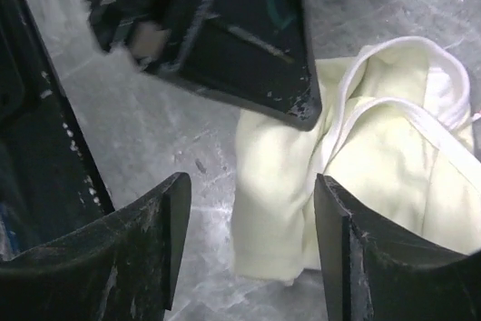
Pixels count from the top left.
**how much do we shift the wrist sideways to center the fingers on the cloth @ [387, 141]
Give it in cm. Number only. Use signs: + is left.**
-5.8

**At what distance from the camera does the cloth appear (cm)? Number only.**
17.3

